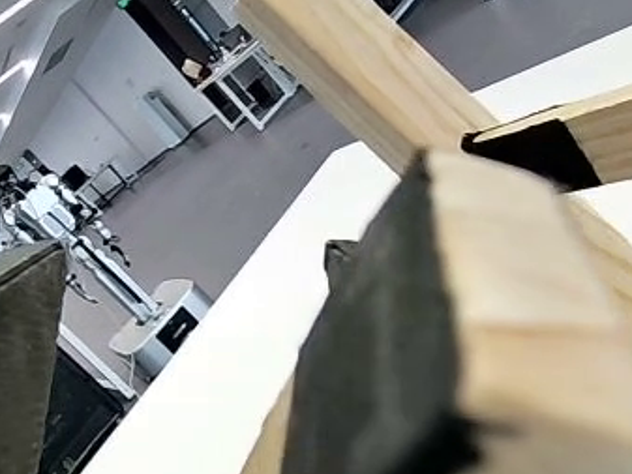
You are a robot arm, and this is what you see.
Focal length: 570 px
**Question:** Is the camera closer to the surface at (244,315) than to the surface at (529,122)? Return a boolean.
**Answer:** false

**Question:** Estimate the camera's range to the surface at (511,94).
**Answer:** approx. 57.7 centimeters

**Question:** Give an estimate of the distance between the surface at (244,315) and the surface at (511,94).
**Answer:** approx. 33.3 centimeters

**Question:** Camera-to-surface at (580,368) range?
**Answer:** approx. 3.5 centimeters

**Question:** Estimate depth: the surface at (124,450).
**Answer:** approx. 55.4 centimeters

**Question:** How far from the surface at (124,450) is the surface at (347,85)?
**Answer:** approx. 49.2 centimeters

**Question:** Tell me the distance from the viewpoint to the surface at (456,126).
**Answer:** approx. 20.2 centimeters

